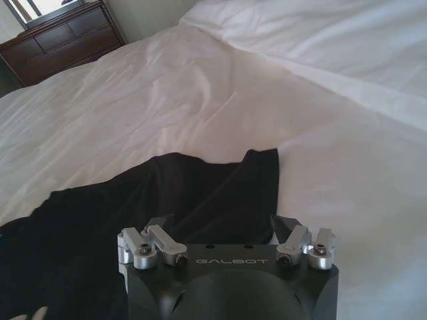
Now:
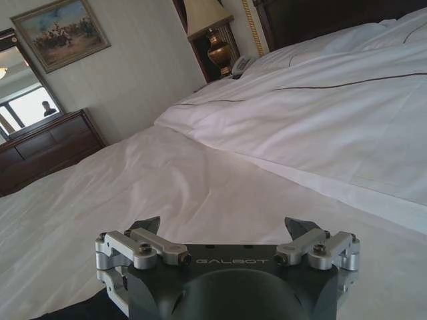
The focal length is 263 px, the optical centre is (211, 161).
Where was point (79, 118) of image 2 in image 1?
[98, 10]
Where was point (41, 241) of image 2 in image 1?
[62, 128]
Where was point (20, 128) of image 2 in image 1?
[37, 16]
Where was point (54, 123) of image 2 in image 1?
[72, 13]
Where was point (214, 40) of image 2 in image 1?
out of view
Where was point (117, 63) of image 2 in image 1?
out of view
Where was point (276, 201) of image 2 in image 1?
[306, 107]
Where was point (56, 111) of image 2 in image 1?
[74, 0]
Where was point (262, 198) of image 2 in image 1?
[290, 104]
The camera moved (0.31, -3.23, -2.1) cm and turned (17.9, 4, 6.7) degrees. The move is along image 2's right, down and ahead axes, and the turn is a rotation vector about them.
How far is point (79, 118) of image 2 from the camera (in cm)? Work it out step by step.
Same point in image 1: (98, 10)
Lens distortion: small
Without the rotation = (98, 10) rotated by (-17.9, -4, -6.7) degrees = (78, 116)
Parallax in y = 116 − 118 = -2 px, too small to triangulate
Depth ≈ 266.6 cm
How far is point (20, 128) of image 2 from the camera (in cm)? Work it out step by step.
Same point in image 1: (37, 16)
Lens distortion: small
Without the rotation = (37, 16) rotated by (-17.9, -4, -6.7) degrees = (18, 126)
Parallax in x = 18 − 20 = -2 px, too small to triangulate
Depth ≈ 285.1 cm
